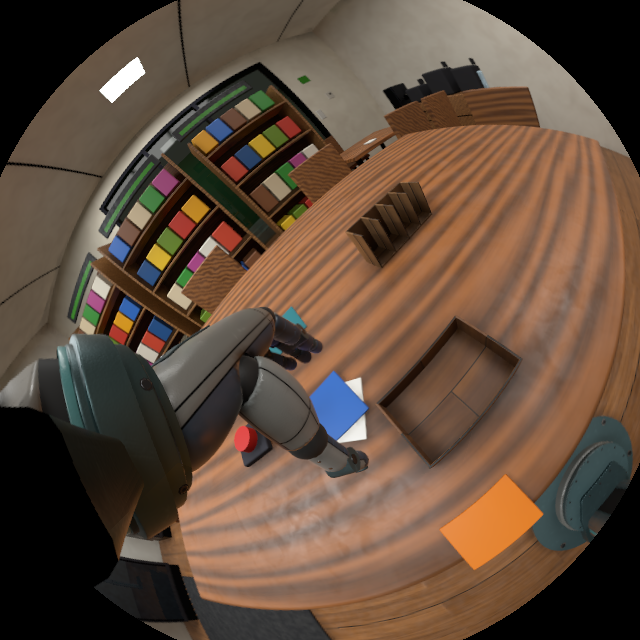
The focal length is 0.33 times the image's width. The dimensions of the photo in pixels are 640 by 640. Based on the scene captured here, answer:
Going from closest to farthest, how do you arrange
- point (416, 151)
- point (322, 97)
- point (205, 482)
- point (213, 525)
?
point (213, 525)
point (205, 482)
point (416, 151)
point (322, 97)

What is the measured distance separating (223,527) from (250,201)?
235.6 centimetres

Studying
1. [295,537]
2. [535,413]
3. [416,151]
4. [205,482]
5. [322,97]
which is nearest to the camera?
[535,413]

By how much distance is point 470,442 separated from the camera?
0.461 ft

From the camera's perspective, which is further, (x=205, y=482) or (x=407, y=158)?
(x=407, y=158)

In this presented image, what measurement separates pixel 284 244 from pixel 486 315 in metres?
0.677

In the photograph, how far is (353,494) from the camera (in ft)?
0.579

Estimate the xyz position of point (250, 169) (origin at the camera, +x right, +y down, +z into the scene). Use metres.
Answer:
(-0.725, -1.570, 1.731)

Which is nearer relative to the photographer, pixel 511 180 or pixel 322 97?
pixel 511 180

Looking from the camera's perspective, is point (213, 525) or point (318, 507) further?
point (213, 525)

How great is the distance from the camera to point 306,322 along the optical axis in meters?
0.394

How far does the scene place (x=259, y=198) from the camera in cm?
192.6

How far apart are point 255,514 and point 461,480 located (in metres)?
0.292

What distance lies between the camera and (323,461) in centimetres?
9.3

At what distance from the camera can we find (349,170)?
1255 mm

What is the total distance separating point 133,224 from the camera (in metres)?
1.431

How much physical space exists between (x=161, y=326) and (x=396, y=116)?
300.6 cm

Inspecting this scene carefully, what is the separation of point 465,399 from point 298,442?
6.93 inches

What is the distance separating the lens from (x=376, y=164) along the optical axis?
687 millimetres

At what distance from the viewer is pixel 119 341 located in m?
1.818

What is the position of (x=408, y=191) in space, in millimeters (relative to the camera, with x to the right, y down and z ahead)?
(170, -247, 330)

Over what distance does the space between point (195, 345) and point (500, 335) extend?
264mm

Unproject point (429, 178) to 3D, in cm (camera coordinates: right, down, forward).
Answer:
(28.3, -36.5, 40.8)
